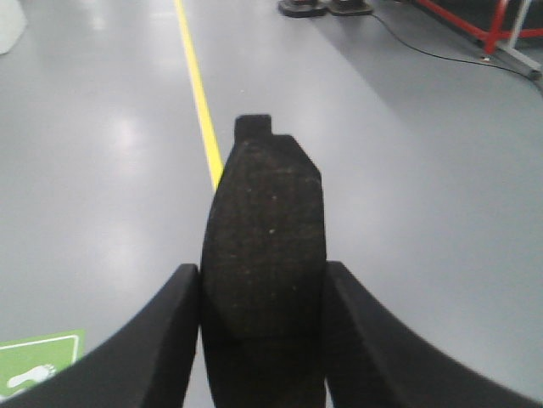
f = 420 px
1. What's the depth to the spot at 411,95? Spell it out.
two hundred thirty-six centimetres
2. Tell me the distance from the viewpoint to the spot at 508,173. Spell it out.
one hundred eighty-two centimetres
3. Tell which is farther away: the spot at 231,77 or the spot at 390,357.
the spot at 231,77
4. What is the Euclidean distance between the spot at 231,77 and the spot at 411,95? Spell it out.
one hundred four centimetres
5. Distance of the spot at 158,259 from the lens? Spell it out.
one hundred forty-three centimetres
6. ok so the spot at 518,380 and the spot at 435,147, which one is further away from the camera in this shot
the spot at 435,147
